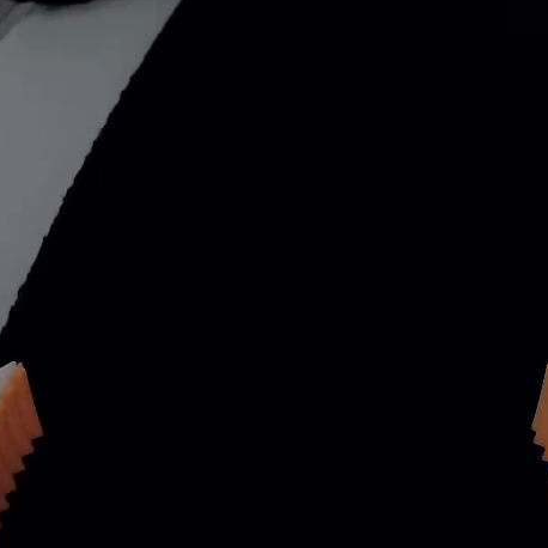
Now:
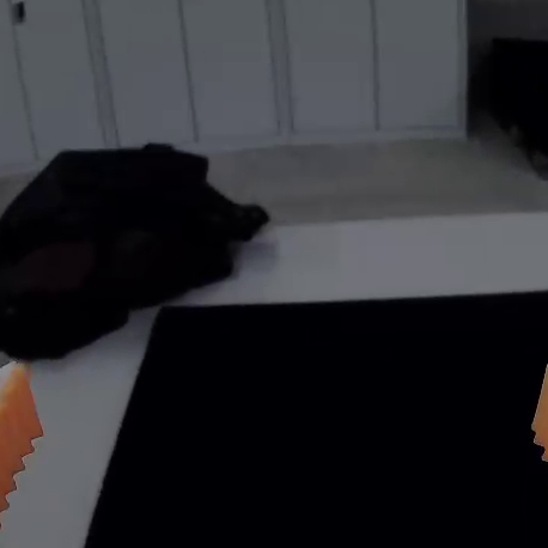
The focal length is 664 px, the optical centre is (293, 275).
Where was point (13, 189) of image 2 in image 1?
out of view
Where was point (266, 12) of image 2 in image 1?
out of view
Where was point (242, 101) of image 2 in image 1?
out of view
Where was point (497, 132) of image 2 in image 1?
out of view
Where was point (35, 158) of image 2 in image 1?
out of view
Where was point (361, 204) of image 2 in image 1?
out of view
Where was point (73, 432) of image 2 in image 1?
[91, 61]
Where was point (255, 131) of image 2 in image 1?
out of view
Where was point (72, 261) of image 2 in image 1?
out of view
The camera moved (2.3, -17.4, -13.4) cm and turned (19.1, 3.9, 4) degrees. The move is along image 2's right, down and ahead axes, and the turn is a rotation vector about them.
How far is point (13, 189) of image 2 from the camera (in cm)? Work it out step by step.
Same point in image 1: out of view, so can't triangulate
Estimated depth ≈ 351.3 cm
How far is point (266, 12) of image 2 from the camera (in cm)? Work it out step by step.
Same point in image 1: out of view, so can't triangulate
Estimated depth ≈ 309.8 cm
